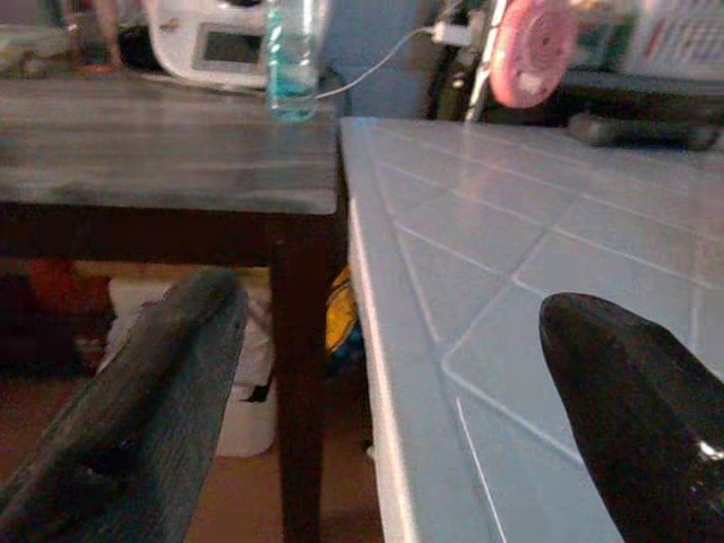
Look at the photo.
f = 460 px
I wonder if pixel (579, 183) is further away from the camera than pixel (161, 348). Answer in JSON.
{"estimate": true}

Please report the distance between the lens and pixel (483, 95). Report lengths in centimeters. Answer in JSON.
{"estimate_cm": 66.9}

Tell me which of pixel (651, 60) and pixel (139, 356) sits nearer to the lens. Answer in JSON.
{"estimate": "pixel (139, 356)"}

Does pixel (588, 335) appear deeper in the image than pixel (455, 446)? Answer in JSON.
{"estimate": false}

Distance from pixel (139, 356) to pixel (455, 446), in centimeters? Answer in JSON.
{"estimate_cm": 14.8}

Based on this photo, what's the distance between pixel (588, 335) and pixel (651, 60), in centimeters? Answer in JSON.
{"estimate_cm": 73.5}

